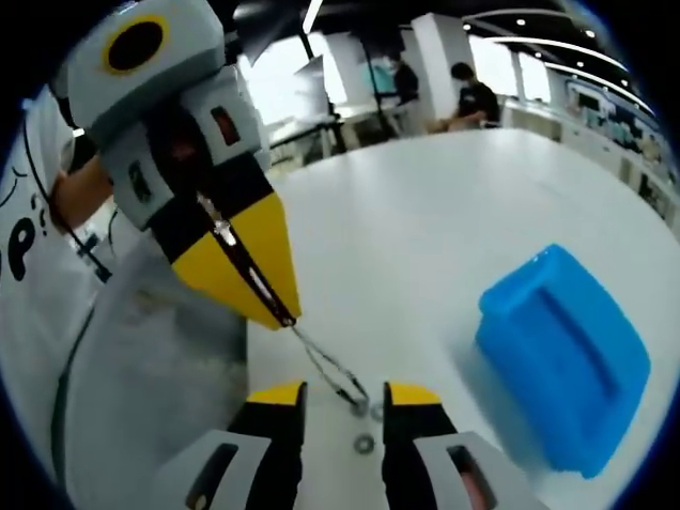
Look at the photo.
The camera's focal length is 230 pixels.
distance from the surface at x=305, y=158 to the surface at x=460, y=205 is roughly 6.3 feet
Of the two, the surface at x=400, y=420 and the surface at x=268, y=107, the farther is the surface at x=268, y=107.
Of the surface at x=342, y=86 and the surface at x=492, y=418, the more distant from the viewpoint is the surface at x=342, y=86.
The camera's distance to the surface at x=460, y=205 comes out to 1.0 feet.
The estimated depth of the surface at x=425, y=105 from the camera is 10.1 feet.
